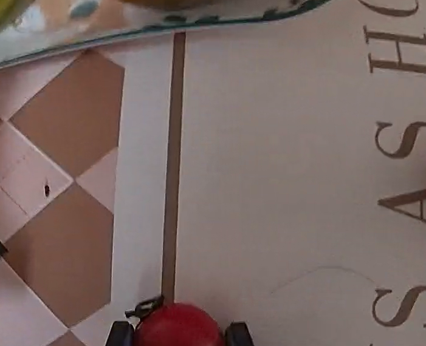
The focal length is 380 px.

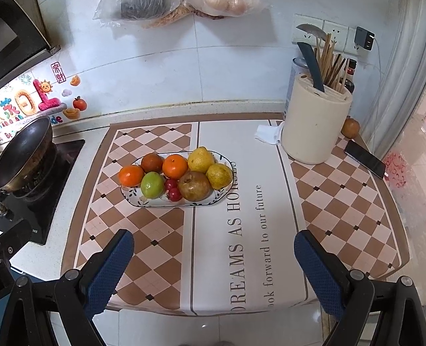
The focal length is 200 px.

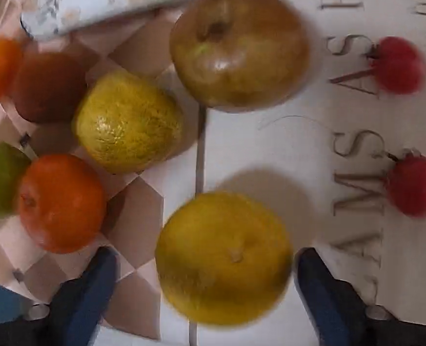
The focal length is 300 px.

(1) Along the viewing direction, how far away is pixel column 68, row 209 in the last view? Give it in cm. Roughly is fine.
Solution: 14
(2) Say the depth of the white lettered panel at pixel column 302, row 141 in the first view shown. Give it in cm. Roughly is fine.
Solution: 13
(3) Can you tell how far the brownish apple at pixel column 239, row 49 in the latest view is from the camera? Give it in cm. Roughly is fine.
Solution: 11
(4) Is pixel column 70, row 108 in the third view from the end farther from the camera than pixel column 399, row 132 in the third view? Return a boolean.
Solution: true
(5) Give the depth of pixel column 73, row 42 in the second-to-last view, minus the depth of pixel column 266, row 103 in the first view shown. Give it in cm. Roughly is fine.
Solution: 26
